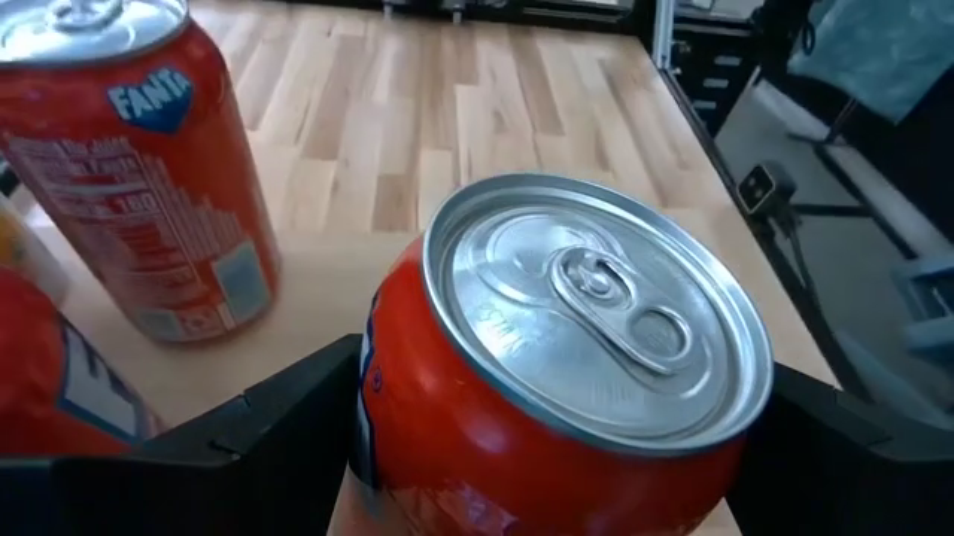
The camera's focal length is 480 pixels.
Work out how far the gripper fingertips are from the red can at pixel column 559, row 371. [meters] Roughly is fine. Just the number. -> 0.04
